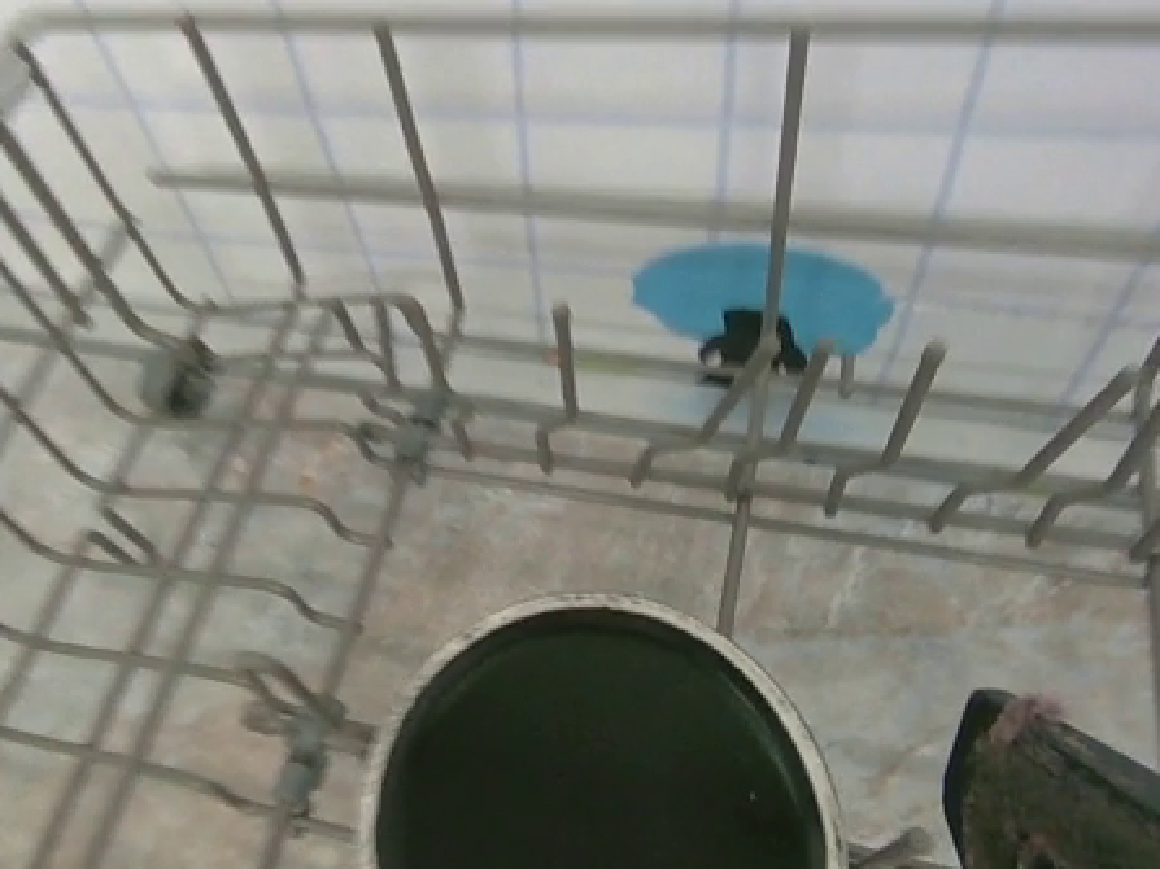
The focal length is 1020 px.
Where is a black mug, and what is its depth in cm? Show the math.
Location: (598, 818)
Edge pixels: (364, 797), (834, 797)
Apparent span = 834 − 364 = 470 px
Physical span ≈ 7.7 cm
Depth = focal length × physical span ÷ apparent span = 1020 × 7.7 ÷ 470 = 16.7 cm
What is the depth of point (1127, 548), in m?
0.308
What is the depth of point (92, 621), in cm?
37.4
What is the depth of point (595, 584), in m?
0.343
